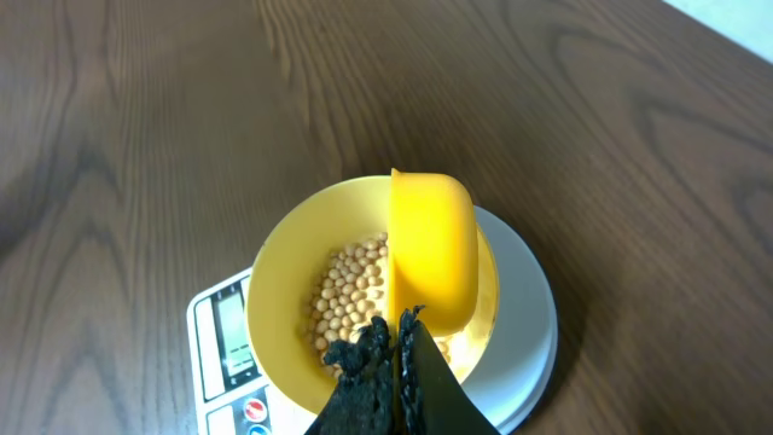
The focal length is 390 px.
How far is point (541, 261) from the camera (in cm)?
25.7
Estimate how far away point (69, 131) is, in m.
0.422
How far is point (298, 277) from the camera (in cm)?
22.0
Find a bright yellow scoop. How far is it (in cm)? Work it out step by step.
Pixel: (433, 233)
Opposite edges: (388, 252), (477, 253)
Size in pixels = sqrt((477 - 388)^2 + (253 - 252)^2) = 89 px
Physical size ≈ 3.0 cm
Depth = focal length * physical size / size in pixels = 390 * 3.0 / 89 = 13.1 cm
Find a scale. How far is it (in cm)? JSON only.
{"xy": [243, 406], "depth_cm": 22.6}
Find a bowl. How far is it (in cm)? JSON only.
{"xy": [342, 215], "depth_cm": 22.5}
